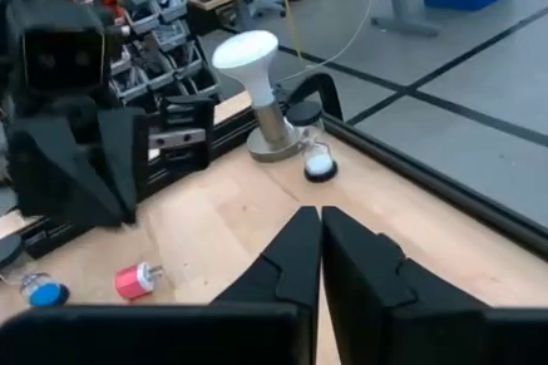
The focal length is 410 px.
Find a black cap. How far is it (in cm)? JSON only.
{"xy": [305, 112], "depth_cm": 49.8}
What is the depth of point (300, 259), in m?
0.074
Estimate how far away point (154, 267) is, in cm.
49.9
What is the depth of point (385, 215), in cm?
45.6
